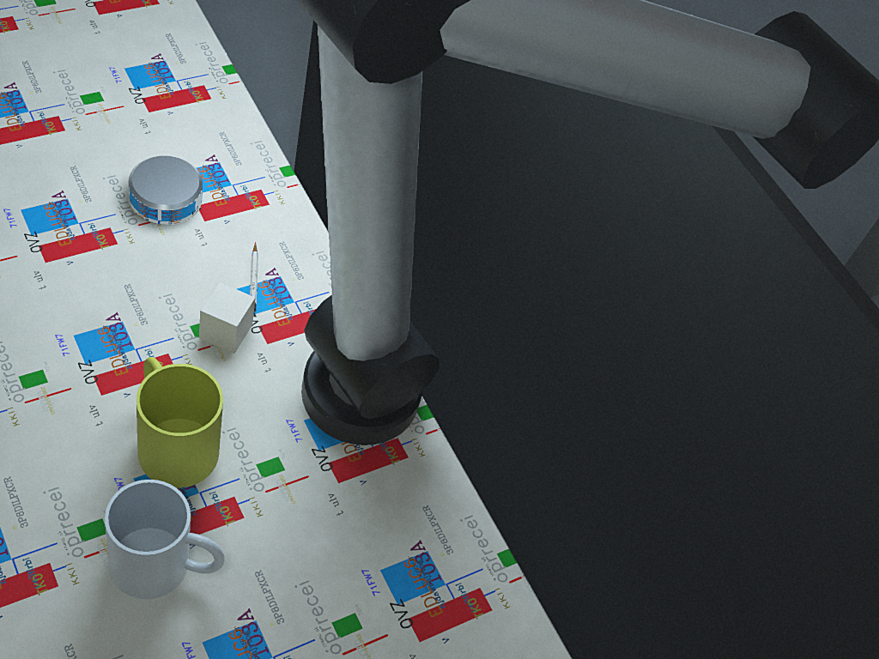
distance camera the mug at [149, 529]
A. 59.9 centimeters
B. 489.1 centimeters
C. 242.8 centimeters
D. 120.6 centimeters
D
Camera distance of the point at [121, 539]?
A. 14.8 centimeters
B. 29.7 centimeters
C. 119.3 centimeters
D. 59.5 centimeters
C
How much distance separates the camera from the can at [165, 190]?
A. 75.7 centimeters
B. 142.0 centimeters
B
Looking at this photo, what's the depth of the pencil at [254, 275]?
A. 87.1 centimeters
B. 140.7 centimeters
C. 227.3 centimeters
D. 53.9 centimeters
B
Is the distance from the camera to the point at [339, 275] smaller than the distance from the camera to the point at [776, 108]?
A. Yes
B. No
B
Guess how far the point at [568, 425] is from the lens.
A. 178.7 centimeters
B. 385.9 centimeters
A
